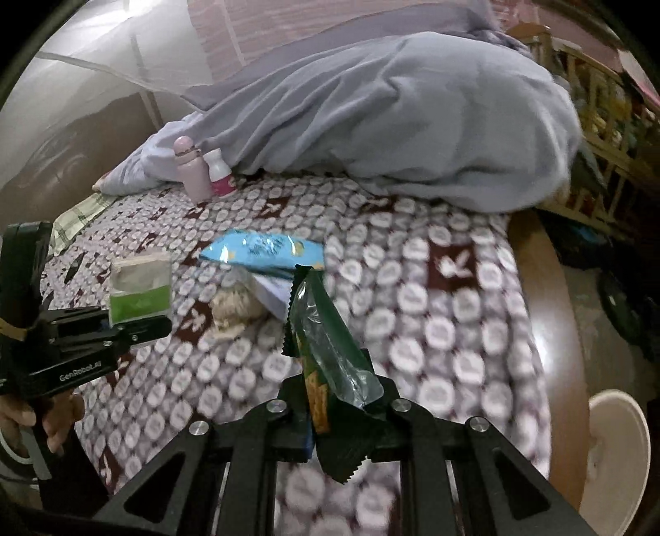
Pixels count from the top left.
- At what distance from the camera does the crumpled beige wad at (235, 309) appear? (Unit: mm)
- 234 millimeters.
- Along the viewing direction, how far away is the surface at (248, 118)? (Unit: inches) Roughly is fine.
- 14 inches.
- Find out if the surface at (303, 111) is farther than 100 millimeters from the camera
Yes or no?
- Yes.
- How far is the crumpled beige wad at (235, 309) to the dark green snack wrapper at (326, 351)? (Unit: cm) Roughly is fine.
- 18 centimeters.
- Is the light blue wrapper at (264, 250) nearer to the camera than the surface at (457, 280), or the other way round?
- The surface at (457, 280).
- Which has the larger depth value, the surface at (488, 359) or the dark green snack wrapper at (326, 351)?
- The surface at (488, 359).
